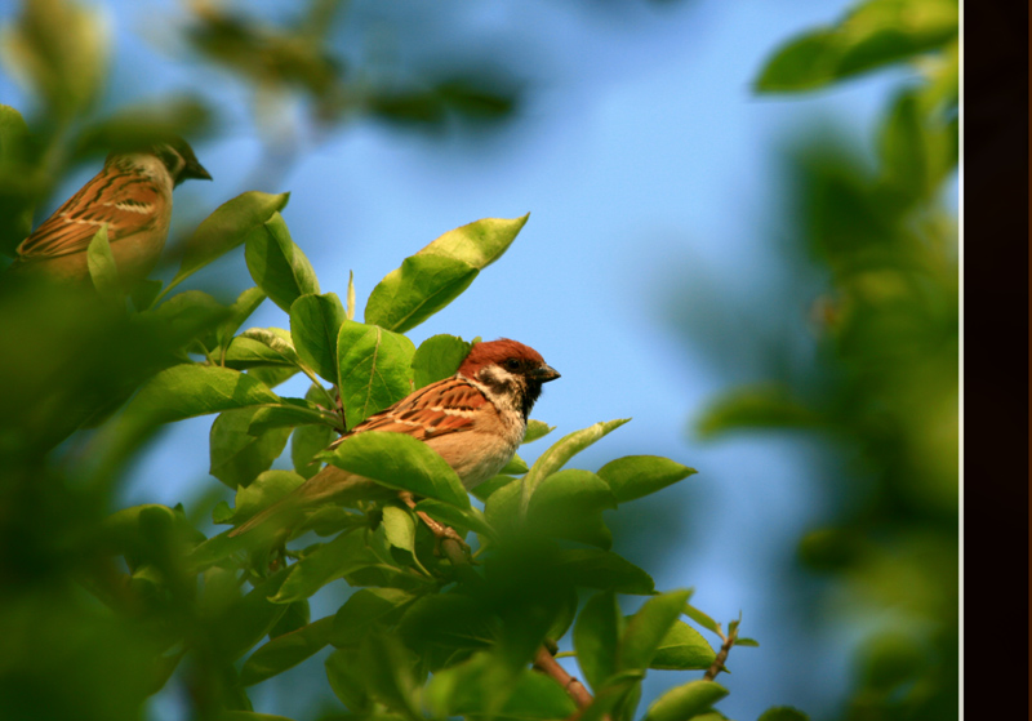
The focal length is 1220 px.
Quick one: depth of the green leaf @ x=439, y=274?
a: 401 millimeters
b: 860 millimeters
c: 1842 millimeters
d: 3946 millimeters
a: 401 millimeters
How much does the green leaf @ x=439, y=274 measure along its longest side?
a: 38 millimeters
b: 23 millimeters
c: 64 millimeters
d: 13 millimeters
c: 64 millimeters
